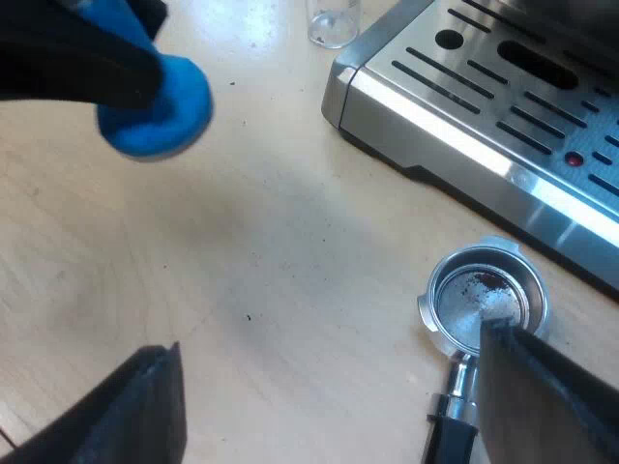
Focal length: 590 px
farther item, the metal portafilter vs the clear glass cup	the clear glass cup
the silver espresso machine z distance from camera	36.2 centimetres
